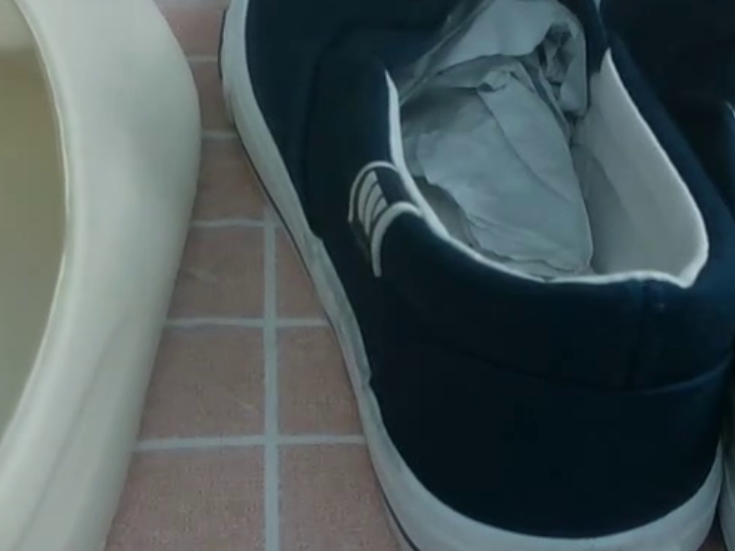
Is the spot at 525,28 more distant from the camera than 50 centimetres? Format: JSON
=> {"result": false}
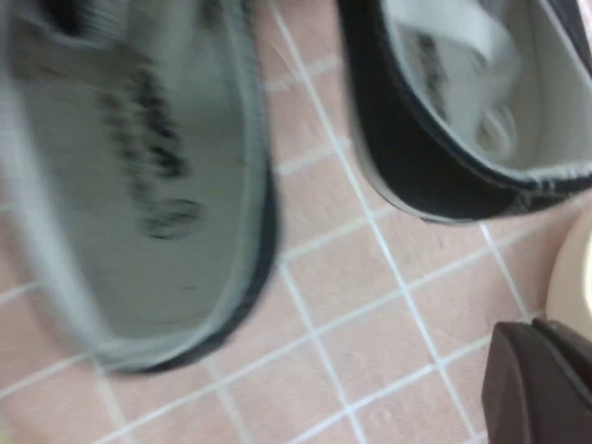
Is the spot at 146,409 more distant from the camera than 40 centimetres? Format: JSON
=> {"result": false}
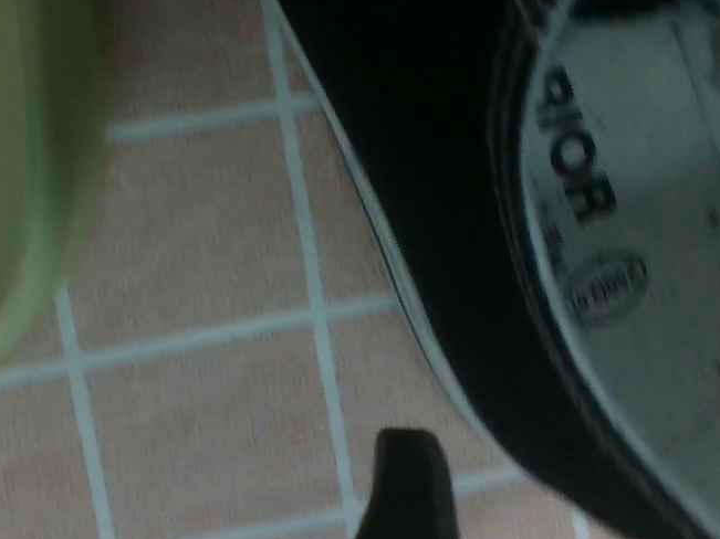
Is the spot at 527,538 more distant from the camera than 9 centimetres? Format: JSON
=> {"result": true}
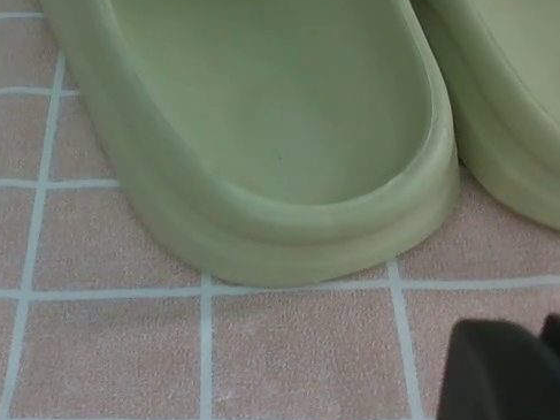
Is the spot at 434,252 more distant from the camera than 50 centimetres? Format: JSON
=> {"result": false}
